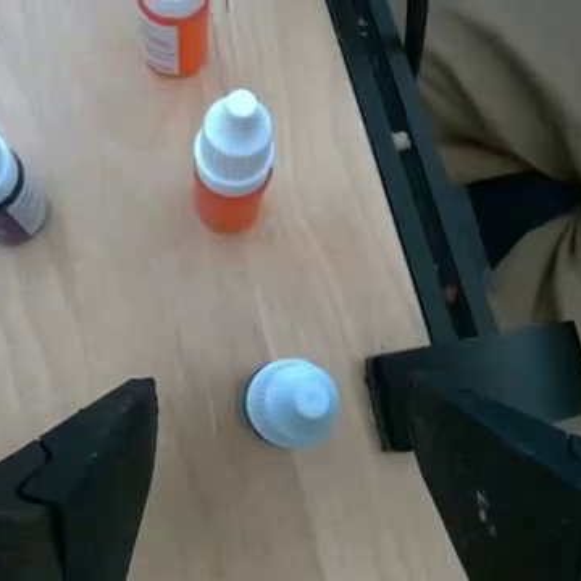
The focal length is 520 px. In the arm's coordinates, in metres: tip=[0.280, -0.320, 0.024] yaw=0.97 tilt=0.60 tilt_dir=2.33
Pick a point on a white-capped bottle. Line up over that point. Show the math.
White-capped bottle: at (291, 402)
Going straight down, the gripper lands at: (278, 387)
Offset right in the picture: about -0.002 m
Offset up in the picture: about -0.005 m
Picture right, in the arm's axes = (cos(yaw), sin(yaw)) = (cos(0.97), sin(0.97)) = (0.565, 0.825)
Picture up, in the arm's axes = (-sin(yaw), cos(yaw)) = (-0.825, 0.565)
Move = offset right * picture right + offset up * picture up = -0.002 * (0.565, 0.825) + (-0.005) * (-0.825, 0.565) = (0.003, -0.004) m
Goal = tip + move = (0.280, -0.320) + (0.003, -0.004) = (0.283, -0.324) m
Length of the move = sqrt(0.003^2 + (-0.004)^2) = 0.005 m
Lined up before moving (within 0.02 m)? 0.005 < 0.02, so yes
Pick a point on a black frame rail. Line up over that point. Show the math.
Black frame rail: at (405, 178)
Going straight down, the gripper lands at: (278, 387)
Offset right in the picture: about 0.045 m
Offset up in the picture: about 0.062 m
Picture right, in the arm's axes = (cos(yaw), sin(yaw)) = (cos(0.97), sin(0.97)) = (0.565, 0.825)
Picture up, in the arm's axes = (-sin(yaw), cos(yaw)) = (-0.825, 0.565)
Move = offset right * picture right + offset up * picture up = 0.045 * (0.565, 0.825) + 0.062 * (-0.825, 0.565) = (-0.026, 0.072) m
Goal = tip + move = (0.280, -0.320) + (-0.026, 0.072) = (0.254, -0.248) m
Length of the move = sqrt((-0.026)^2 + 0.072^2) = 0.077 m
Lined up before moving (within 0.02 m)? 0.077 >= 0.02, so no
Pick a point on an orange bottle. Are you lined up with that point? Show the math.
Orange bottle: at (234, 158)
Going straight down, the gripper lands at: (278, 387)
Offset right in the picture: about -0.011 m
Offset up in the picture: about 0.045 m
Picture right, in the arm's axes = (cos(yaw), sin(yaw)) = (cos(0.97), sin(0.97)) = (0.565, 0.825)
Picture up, in the arm's axes = (-sin(yaw), cos(yaw)) = (-0.825, 0.565)
Move = offset right * picture right + offset up * picture up = -0.011 * (0.565, 0.825) + 0.045 * (-0.825, 0.565) = (-0.043, 0.016) m
Goal = tip + move = (0.280, -0.320) + (-0.043, 0.016) = (0.237, -0.304) m
Length of the move = sqrt((-0.043)^2 + 0.016^2) = 0.046 m
Lined up (within 0.02 m)? 0.046 >= 0.02, so no
